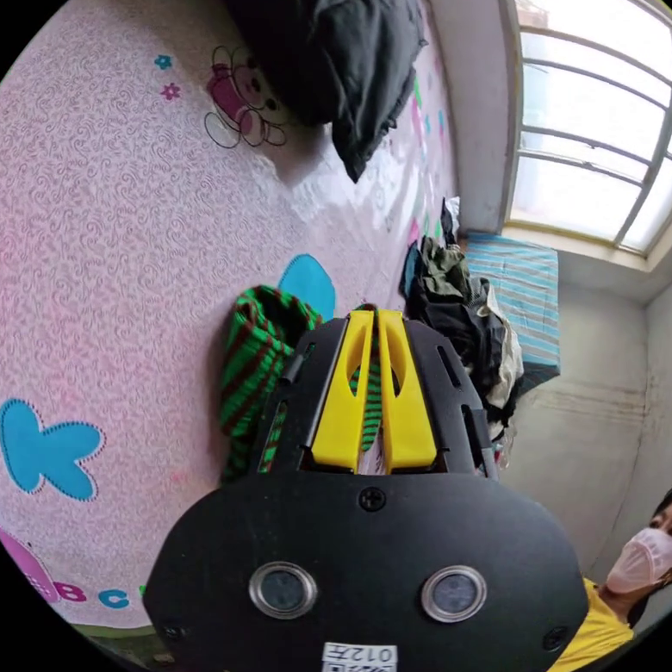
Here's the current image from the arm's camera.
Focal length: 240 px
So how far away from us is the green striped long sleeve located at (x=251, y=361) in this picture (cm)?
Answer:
21
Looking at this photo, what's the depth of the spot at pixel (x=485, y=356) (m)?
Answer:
0.87
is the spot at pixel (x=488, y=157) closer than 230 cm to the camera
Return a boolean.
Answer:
true
